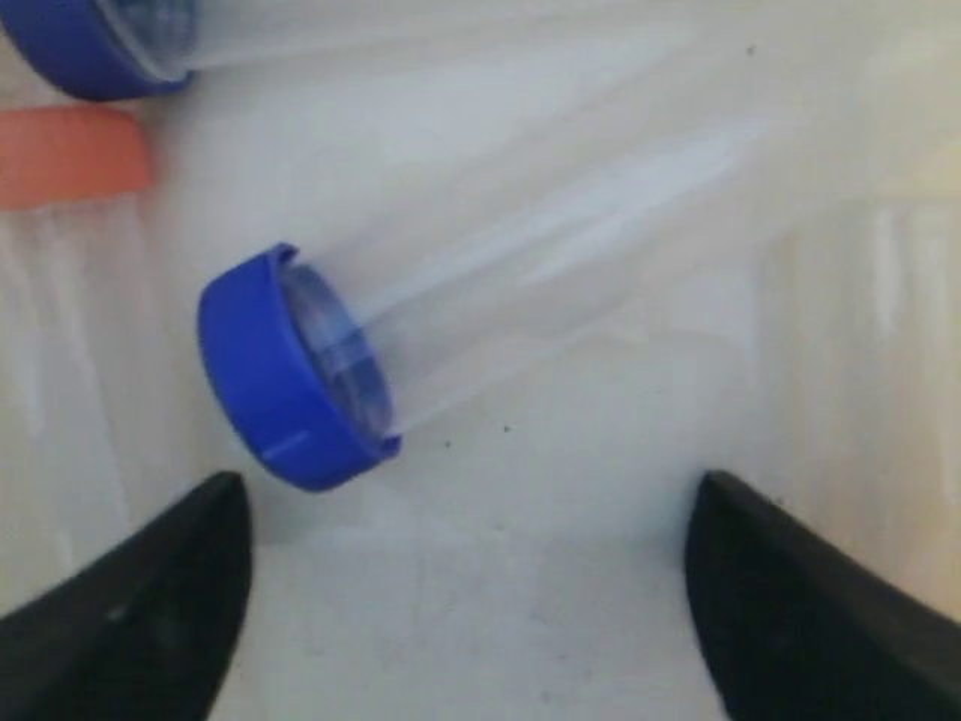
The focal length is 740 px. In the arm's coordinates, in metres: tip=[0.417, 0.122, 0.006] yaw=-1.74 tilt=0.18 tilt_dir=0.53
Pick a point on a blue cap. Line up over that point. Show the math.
Blue cap: at (295, 416)
Spot straight below the gripper: (479, 509)
Gap right in the picture ≈ -0.020 m
Gap up in the picture ≈ 0.027 m
Picture right, in the arm's axes = (cos(yaw), sin(yaw)) = (cos(-1.74), sin(-1.74)) = (-0.168, -0.986)
Picture up, in the arm's axes = (-sin(yaw), cos(yaw)) = (0.986, -0.168)
Move = gap right × picture right + gap up × picture up = -0.020 × (-0.168, -0.986) + 0.027 × (0.986, -0.168) = (0.030, 0.015) m
Target = tip + move = (0.417, 0.122) + (0.030, 0.015) = (0.447, 0.137) m
Distance to move = √(0.030² + 0.015²) = 0.034 m
Lined up already (within 0.02 m)? 0.034 ≥ 0.02, so no
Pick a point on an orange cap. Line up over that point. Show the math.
Orange cap: at (71, 153)
Spot straight below the gripper: (479, 509)
Gap right in the picture ≈ -0.055 m
Gap up in the picture ≈ 0.057 m
Picture right, in the arm's axes = (cos(yaw), sin(yaw)) = (cos(-1.74), sin(-1.74)) = (-0.168, -0.986)
Picture up, in the arm's axes = (-sin(yaw), cos(yaw)) = (0.986, -0.168)
Move = gap right × picture right + gap up × picture up = -0.055 × (-0.168, -0.986) + 0.057 × (0.986, -0.168) = (0.065, 0.045) m
Target = tip + move = (0.417, 0.122) + (0.065, 0.045) = (0.482, 0.167) m
Distance to move = √(0.065² + 0.045²) = 0.079 m
Lined up already (within 0.02 m)? 0.079 ≥ 0.02, so no
